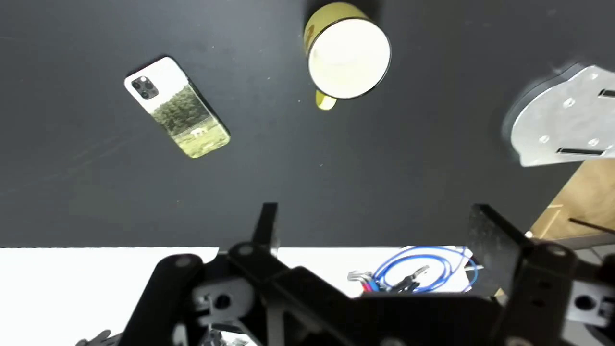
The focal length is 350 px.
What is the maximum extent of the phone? I'd guess 14.6 centimeters.
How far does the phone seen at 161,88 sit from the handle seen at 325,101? Around 22.2 centimeters.
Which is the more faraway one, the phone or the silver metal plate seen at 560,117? The silver metal plate is further away.
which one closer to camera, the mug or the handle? Going with the mug.
